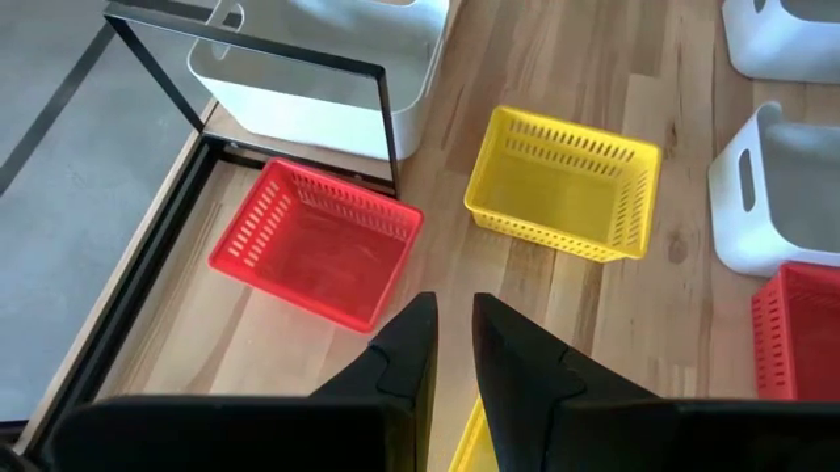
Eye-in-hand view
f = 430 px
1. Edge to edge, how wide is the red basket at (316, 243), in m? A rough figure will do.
0.15 m
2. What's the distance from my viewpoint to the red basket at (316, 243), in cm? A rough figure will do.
41 cm
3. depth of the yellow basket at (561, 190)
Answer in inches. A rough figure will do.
17 in
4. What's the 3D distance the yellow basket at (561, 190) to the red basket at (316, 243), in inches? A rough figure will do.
10 in
